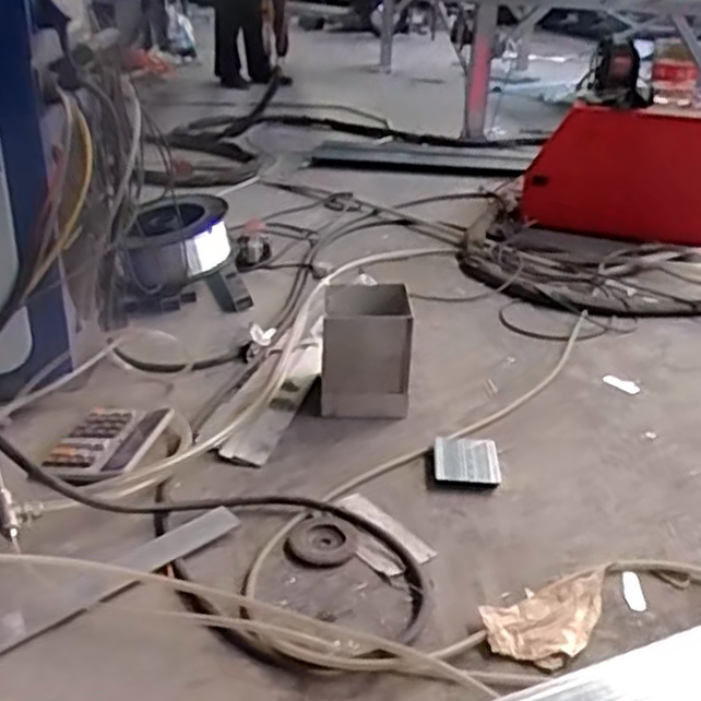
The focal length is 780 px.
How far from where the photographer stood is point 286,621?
93.0 centimetres

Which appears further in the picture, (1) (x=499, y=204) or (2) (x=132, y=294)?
(1) (x=499, y=204)

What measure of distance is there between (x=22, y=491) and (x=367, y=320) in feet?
1.974

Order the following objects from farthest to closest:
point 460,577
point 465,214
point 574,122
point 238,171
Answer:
point 238,171 > point 465,214 > point 574,122 > point 460,577

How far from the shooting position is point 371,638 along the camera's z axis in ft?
2.955

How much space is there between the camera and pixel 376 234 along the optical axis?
2241mm

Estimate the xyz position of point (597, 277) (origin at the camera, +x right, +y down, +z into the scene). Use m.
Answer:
(0.632, -0.185, 1.995)

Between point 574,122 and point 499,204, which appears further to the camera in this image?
point 499,204

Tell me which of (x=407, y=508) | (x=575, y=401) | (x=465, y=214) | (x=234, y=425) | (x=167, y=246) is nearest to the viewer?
(x=407, y=508)

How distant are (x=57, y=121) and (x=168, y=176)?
1447 millimetres

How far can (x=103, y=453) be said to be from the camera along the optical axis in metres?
1.201

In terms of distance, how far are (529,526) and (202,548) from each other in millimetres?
464

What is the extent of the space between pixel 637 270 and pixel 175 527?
1476mm

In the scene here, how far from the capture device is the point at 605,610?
976mm

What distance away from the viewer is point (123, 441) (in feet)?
4.109

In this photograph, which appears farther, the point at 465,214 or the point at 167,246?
the point at 465,214

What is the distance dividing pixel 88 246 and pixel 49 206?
5.65 inches

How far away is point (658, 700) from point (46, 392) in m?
1.092

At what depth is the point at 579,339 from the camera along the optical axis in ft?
5.541

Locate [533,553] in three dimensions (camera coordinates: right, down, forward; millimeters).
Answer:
(252, 279, 1077)

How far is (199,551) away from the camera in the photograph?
1052 millimetres

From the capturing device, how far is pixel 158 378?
1493 mm

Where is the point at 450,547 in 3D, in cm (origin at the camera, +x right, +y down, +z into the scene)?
(13.9, 27.3, 108.5)
